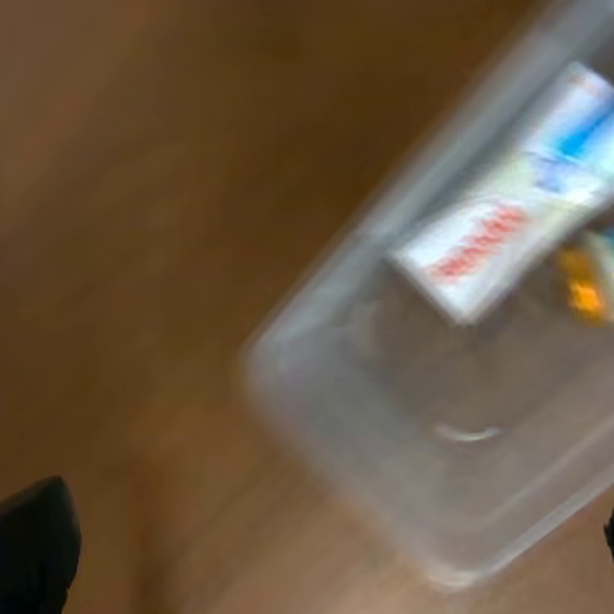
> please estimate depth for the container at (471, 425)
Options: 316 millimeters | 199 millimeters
316 millimeters
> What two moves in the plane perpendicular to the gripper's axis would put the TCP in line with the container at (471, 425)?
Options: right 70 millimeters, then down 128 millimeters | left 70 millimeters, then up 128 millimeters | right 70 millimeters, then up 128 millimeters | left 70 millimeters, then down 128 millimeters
right 70 millimeters, then down 128 millimeters
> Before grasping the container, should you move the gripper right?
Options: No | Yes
Yes
